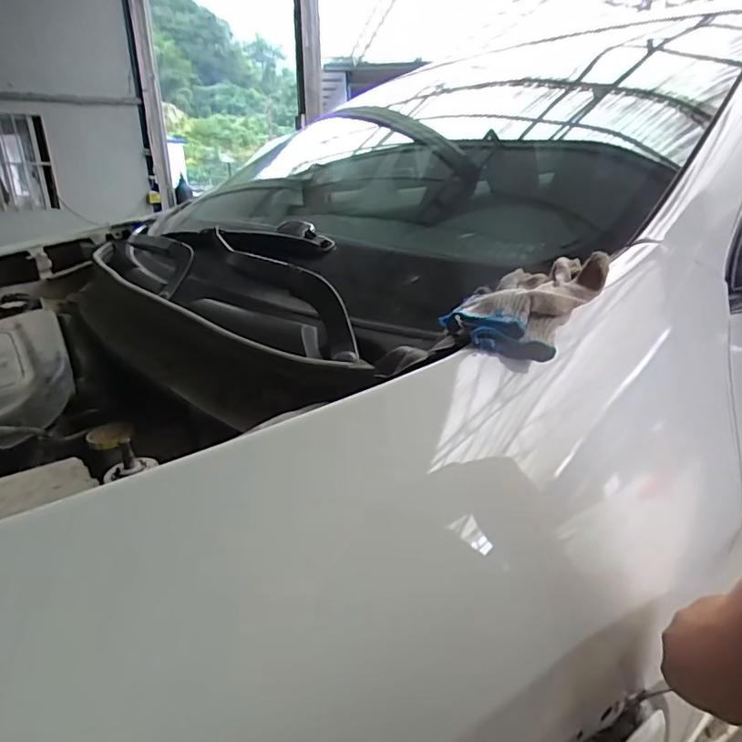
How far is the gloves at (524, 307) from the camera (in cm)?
47.4
